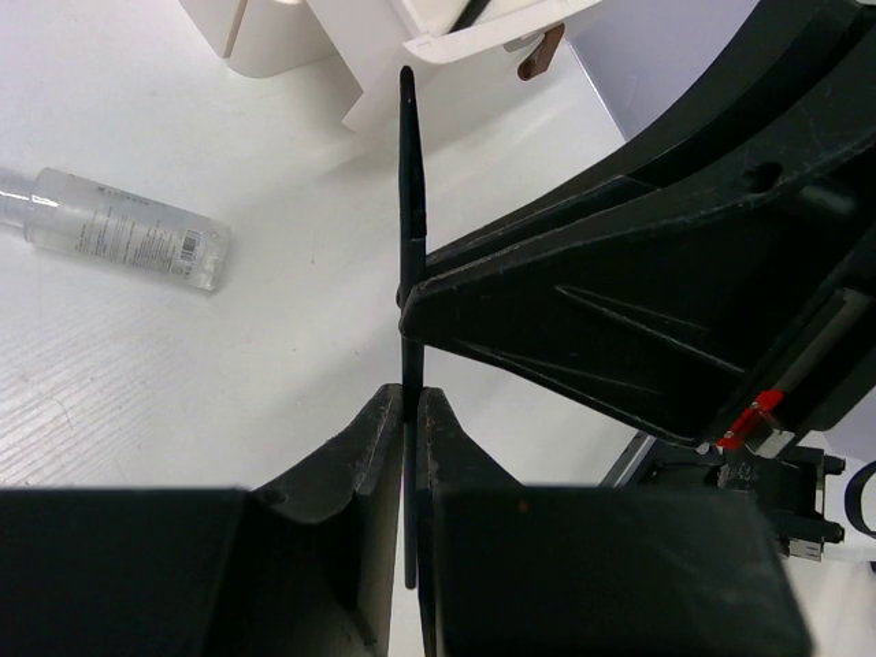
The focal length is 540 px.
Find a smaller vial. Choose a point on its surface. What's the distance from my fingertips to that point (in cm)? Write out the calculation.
Where the fingertips would meet: pixel (413, 398), depth ≈ 14.9 cm
Smaller vial: pixel (65, 212), depth ≈ 26.1 cm
Forward = object depth − fingertip depth = 26.1 − 14.9 = 11.2 cm
Right of the fingertips ≈ -17.6 cm
Down from the fingertips ≈ -7.8 cm
Straight-line distance = √(forward² + right² + down²) = √(11.2² + (-17.6)² + (-7.8)²) = 22.3 cm
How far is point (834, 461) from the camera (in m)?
0.363
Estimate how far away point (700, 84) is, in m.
0.133
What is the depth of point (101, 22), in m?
0.320
